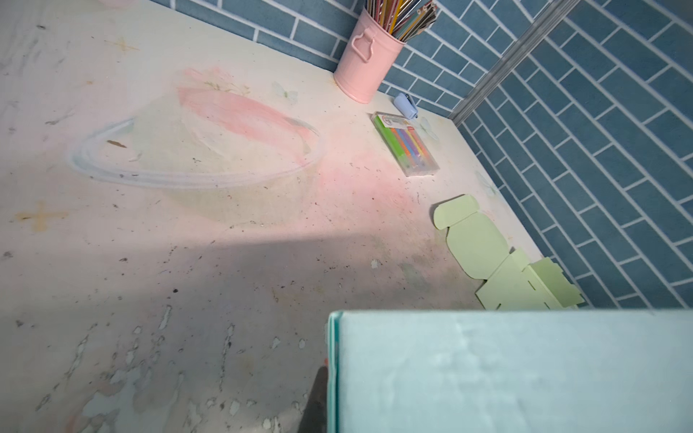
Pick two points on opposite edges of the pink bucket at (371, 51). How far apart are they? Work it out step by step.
Physical size ≈ 8.8 cm
Opposite edges: (346, 46), (387, 71)
Size in pixels = √((387 − 346)² + (71 − 46)²) = 48 px
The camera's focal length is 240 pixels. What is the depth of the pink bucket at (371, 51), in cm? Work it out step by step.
Depth = focal length × physical size / size in pixels = 240 × 8.8 / 48 = 44.0 cm
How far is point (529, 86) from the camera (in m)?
0.66
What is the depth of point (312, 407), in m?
0.07
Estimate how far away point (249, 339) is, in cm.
19.7
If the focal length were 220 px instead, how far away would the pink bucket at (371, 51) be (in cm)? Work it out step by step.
Depth = focal length × physical size / size in pixels = 220 × 8.8 / 48 = 40.3 cm
